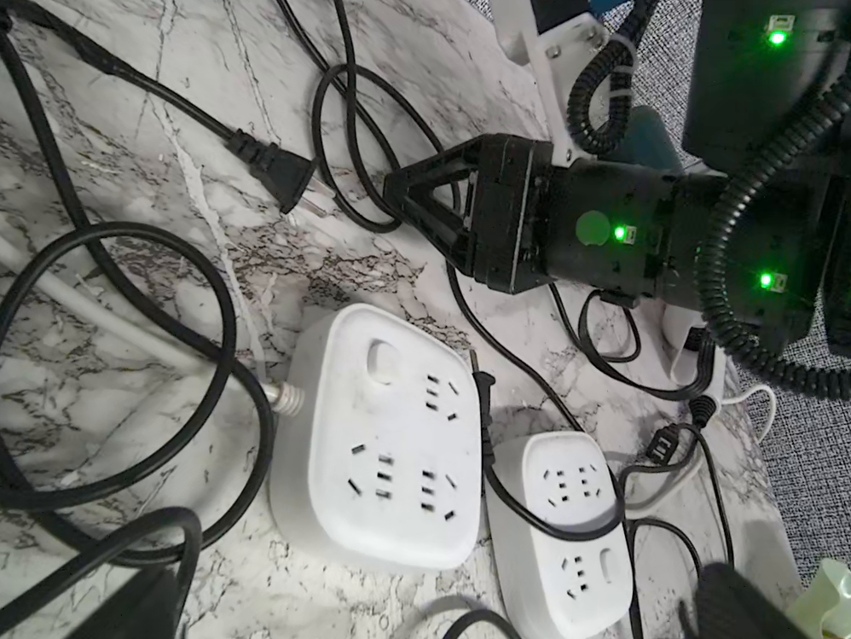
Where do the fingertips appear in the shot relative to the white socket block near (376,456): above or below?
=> Below
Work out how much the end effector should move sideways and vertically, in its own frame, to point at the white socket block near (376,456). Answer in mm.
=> Left: 19 millimeters / down: 77 millimeters
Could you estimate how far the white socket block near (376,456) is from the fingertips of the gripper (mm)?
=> ~134 millimeters
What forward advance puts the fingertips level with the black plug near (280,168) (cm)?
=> ~19.1 centimeters
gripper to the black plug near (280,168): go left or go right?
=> Left
